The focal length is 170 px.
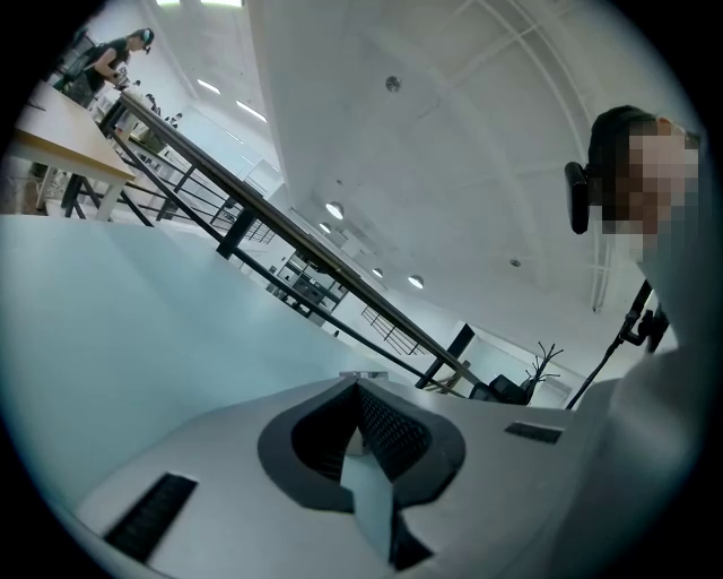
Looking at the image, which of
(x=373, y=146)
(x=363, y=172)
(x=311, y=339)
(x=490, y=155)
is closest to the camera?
(x=311, y=339)

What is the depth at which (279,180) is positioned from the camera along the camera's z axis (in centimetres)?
417.6

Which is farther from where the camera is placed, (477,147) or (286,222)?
(477,147)

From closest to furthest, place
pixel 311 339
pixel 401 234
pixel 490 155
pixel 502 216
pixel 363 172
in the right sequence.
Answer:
pixel 311 339 → pixel 490 155 → pixel 502 216 → pixel 363 172 → pixel 401 234

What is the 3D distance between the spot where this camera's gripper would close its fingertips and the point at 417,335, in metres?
0.957

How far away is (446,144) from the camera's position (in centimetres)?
180.6

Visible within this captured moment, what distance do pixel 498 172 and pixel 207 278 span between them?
2963 mm

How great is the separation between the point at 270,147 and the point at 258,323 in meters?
5.535

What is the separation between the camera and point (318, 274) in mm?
7335

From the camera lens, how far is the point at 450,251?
3382 millimetres

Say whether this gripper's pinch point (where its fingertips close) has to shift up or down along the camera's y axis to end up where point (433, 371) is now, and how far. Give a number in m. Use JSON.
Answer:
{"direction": "down", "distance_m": 0.511}

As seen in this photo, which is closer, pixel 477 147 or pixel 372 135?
pixel 477 147

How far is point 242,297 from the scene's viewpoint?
0.442 metres

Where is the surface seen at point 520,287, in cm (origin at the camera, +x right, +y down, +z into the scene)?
(302.9, -4.7, 256.4)

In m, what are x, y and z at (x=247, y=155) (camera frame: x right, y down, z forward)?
(-3.177, -3.781, 3.507)

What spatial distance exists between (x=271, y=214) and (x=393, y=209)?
3.541 m

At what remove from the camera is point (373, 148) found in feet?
8.527

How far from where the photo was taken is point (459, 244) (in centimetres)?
308.0

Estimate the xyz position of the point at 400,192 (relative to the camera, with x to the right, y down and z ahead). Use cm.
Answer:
(79.1, -197.8, 314.2)

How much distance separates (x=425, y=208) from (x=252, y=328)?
11.531ft

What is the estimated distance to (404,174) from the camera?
2.721 metres

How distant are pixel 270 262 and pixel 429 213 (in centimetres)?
600.6

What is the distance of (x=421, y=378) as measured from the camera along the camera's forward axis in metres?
1.076

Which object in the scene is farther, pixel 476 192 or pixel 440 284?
pixel 440 284

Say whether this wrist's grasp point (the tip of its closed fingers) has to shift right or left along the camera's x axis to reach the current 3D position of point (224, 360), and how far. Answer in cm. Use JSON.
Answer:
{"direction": "left", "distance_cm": 22.9}

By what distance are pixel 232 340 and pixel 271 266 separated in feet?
23.309

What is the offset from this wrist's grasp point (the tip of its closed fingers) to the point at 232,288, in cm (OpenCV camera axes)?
(-39.1, -5.7, 32.6)
